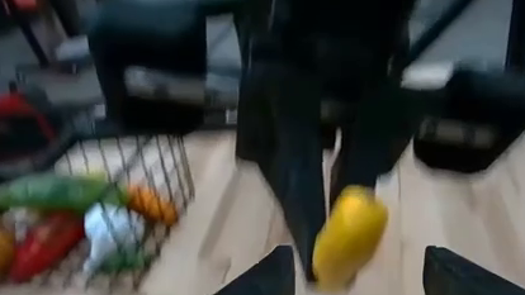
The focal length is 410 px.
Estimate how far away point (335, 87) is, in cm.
17.4
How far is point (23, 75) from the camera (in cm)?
364.7
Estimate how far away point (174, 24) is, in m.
0.150
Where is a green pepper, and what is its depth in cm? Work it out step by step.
Location: (45, 191)
Edge pixels: (60, 210), (62, 175)
Apparent size = sqrt((62 - 60)^2 + (210 - 175)^2) = 35 px
True size ≈ 4.2 cm
Depth = focal length * true size / apparent size = 410 * 4.2 / 35 = 49.2 cm
